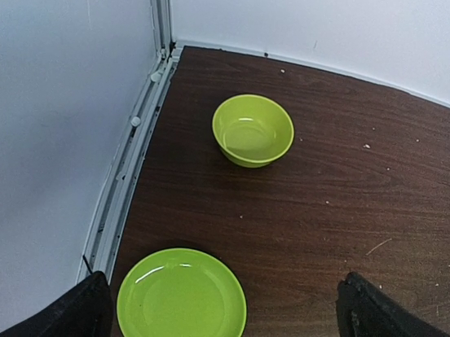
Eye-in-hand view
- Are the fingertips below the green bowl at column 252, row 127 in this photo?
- Yep.
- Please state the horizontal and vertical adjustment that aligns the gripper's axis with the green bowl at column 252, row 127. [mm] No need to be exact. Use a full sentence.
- Aligning the claw with the green bowl at column 252, row 127 in the gripper's frame takes 42 millimeters to the right and 54 millimeters down.
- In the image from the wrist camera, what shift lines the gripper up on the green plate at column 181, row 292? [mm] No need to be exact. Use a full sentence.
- In the plane at right angles to the fingers, the tool must move to align with the green plate by 51 millimeters to the left and 191 millimeters down.
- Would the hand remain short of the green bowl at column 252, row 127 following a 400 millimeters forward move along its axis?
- Nope
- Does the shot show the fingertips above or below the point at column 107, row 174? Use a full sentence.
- The fingertips appear below the point at column 107, row 174 in the shot.
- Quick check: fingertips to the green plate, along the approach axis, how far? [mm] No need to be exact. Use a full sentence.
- The gripper's remaining advance to be level with the green plate is 136 millimeters.
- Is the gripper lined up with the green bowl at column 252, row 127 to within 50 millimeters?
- Nope
